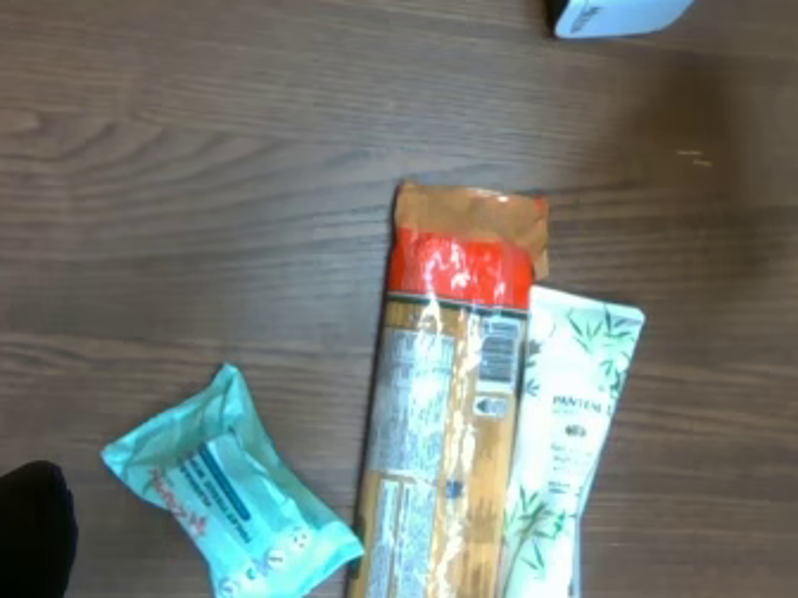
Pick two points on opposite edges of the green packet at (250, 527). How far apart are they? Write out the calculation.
Actual size ≈ 12.3 cm
Edge pixels: (169, 412), (299, 596)
Apparent size = √((299 - 169)² + (596 - 412)²) = 225 px
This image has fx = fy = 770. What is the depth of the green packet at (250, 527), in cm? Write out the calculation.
Depth = focal length × actual size / apparent size = 770 × 12.3 / 225 = 42.1 cm
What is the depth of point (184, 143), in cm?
45.5
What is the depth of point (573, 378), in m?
0.470
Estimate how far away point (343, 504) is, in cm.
45.5
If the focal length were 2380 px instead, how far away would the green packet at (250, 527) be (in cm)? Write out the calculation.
Depth = focal length × actual size / apparent size = 2380 × 12.3 / 225 = 130.1 cm
